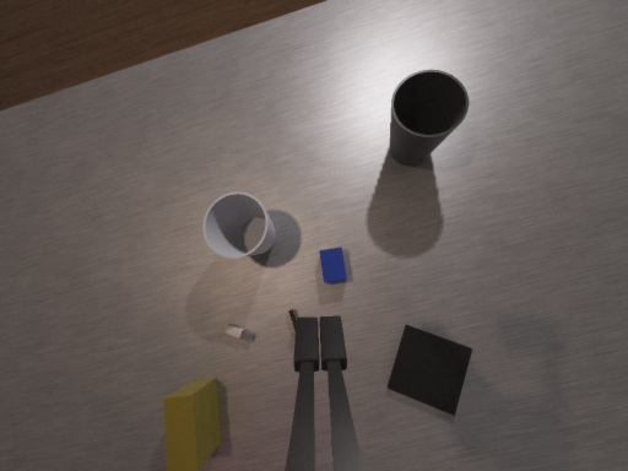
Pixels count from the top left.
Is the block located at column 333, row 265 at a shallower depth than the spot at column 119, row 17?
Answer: yes
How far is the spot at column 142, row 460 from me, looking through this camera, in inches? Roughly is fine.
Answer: around 16 inches
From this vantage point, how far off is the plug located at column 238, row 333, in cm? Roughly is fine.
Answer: around 40 centimetres
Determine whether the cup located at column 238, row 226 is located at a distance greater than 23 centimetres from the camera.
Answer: yes
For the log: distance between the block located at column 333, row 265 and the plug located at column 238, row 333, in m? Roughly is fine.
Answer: around 0.17 metres
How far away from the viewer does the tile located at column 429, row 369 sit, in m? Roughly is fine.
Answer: around 0.36 metres
